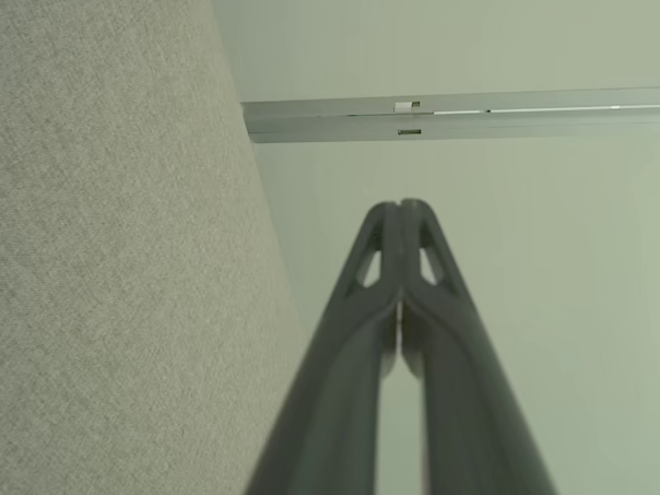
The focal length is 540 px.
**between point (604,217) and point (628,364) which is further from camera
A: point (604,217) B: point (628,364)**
B

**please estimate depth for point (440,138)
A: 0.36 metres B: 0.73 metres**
B

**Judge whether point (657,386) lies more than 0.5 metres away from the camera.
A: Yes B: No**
A

